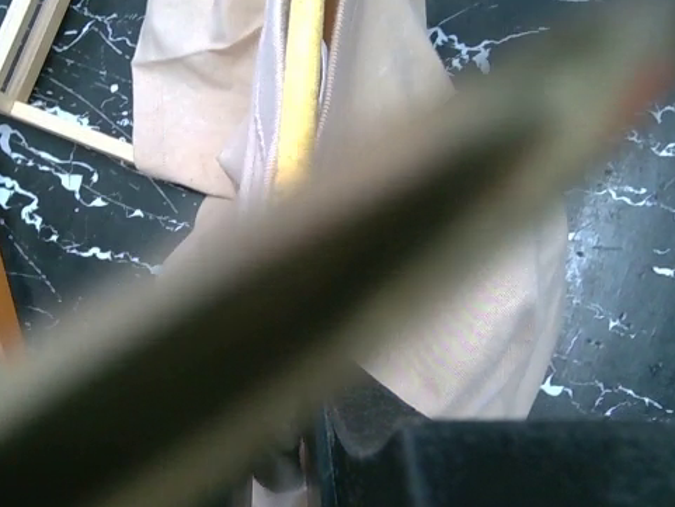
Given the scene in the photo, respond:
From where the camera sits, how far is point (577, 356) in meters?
0.360

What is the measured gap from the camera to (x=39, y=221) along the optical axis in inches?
16.13

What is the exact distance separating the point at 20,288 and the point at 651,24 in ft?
1.596

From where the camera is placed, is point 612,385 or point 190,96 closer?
point 612,385

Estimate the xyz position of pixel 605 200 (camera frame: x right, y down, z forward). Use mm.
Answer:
(172, -34, 369)

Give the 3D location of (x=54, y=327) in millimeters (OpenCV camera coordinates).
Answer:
(-215, 56, 399)

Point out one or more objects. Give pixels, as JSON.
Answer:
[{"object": "shirt", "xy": [487, 322]}]

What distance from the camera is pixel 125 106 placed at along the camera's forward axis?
0.412 metres

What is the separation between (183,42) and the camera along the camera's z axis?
0.386 meters

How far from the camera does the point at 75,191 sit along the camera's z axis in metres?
0.409

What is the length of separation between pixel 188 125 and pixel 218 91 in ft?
0.105

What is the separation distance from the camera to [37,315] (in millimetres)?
402

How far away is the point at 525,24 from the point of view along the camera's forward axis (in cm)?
38.7

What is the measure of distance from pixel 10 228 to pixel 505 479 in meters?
0.466

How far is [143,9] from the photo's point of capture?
420 mm

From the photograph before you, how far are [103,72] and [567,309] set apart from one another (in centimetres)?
38.0
